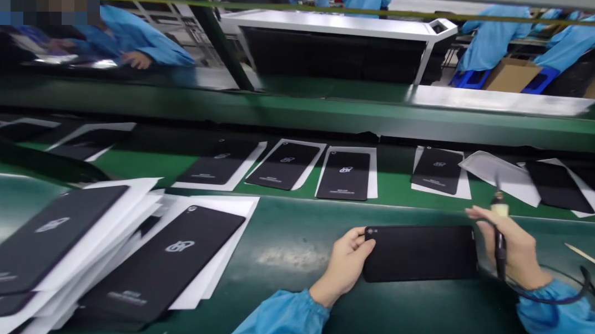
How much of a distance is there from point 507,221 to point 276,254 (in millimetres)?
414

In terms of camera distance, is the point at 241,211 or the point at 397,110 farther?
the point at 397,110

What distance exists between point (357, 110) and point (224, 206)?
1.893 ft

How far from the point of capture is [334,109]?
0.673m

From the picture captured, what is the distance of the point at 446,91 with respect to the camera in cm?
154.7

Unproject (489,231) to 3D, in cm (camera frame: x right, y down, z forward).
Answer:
(29.0, 13.6, 18.7)

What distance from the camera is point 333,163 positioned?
0.516 meters

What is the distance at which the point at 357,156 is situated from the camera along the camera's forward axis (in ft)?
1.684

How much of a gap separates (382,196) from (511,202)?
13.54 inches

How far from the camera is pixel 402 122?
1.808 feet

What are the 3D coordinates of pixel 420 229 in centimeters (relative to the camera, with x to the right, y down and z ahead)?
(22.7, 16.1, 27.9)

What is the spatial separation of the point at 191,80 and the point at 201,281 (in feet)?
4.409

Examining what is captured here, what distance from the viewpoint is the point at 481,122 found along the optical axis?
0.469 metres

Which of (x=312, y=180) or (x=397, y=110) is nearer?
(x=312, y=180)

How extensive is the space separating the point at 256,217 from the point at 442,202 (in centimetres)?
43.5

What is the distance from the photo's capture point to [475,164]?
1.279 ft

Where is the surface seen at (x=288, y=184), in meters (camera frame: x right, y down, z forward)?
(-0.019, 0.060, 0.497)

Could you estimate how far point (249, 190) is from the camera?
0.512 meters

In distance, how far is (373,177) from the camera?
1.467 feet

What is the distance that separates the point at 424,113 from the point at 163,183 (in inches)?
33.89
